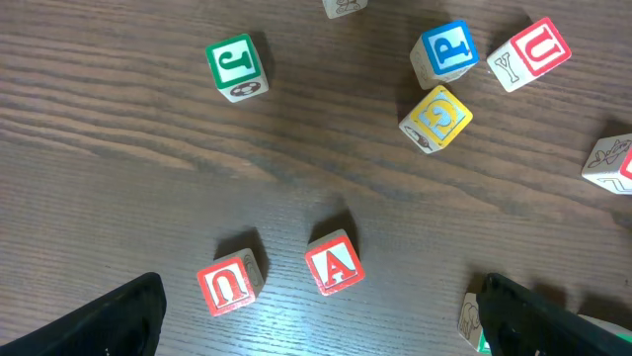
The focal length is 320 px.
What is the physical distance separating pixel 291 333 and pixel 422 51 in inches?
8.36

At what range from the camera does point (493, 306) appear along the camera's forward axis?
0.280 feet

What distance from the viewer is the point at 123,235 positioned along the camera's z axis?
0.765 ft

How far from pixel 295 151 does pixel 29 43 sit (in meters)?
0.219

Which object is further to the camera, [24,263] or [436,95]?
[24,263]

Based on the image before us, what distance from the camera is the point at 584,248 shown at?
0.226 m

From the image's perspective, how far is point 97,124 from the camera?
237 millimetres

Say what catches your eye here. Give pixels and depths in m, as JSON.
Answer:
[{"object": "cube", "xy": [336, 266], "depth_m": 0.199}]

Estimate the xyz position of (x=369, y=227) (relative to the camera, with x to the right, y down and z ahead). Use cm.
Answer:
(3.7, 3.5, 23.0)

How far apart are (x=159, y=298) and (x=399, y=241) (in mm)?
170

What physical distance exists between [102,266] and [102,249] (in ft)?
0.040

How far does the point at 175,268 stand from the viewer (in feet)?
0.759

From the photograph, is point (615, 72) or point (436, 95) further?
point (615, 72)

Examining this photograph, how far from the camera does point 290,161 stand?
232 mm

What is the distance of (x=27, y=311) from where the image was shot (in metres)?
0.232

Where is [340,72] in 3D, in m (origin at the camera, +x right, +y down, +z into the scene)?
(0.016, -0.077, 0.234)

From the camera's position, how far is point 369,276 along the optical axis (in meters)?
0.228
